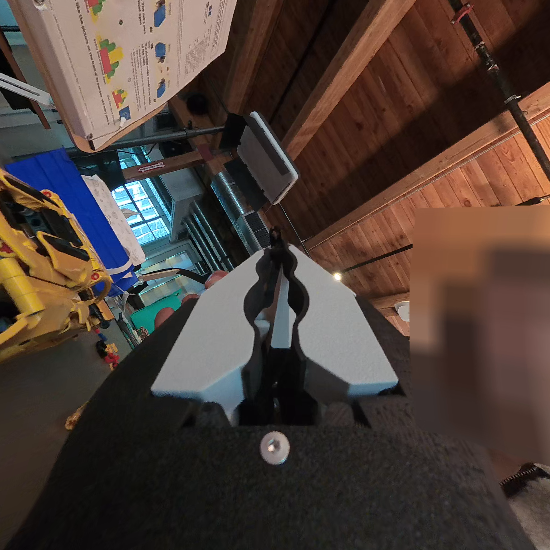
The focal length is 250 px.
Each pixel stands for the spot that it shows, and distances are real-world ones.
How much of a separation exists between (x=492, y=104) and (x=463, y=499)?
2758mm

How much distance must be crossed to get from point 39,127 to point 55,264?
537.2cm

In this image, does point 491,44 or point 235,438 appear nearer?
point 235,438

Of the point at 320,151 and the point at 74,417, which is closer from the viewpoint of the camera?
the point at 74,417

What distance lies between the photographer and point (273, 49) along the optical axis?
3157 millimetres

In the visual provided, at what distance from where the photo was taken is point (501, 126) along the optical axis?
161.3 centimetres

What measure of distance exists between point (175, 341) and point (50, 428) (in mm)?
158

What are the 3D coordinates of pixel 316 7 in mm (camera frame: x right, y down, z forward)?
(433, -2732, 2523)

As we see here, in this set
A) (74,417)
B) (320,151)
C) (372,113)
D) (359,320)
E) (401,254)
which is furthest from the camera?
(320,151)

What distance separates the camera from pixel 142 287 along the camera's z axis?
4222 mm

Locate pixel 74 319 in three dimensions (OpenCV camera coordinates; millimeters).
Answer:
(-126, 28, 162)

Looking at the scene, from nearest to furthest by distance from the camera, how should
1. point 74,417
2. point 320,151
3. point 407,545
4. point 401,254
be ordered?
1. point 407,545
2. point 74,417
3. point 401,254
4. point 320,151

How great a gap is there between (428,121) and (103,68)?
2.68 meters

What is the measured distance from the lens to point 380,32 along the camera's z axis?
204.2 cm

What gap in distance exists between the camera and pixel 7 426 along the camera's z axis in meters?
0.13

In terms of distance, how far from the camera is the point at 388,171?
2.69 metres

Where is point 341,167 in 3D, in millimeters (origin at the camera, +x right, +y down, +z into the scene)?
(849, -1376, 3142)

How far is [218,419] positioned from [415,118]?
2.98m

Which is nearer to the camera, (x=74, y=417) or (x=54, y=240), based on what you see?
(x=54, y=240)

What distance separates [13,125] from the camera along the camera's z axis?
137.88 inches

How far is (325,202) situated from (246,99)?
2.14 metres

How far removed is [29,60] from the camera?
10.465 ft

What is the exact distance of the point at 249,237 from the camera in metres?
4.09
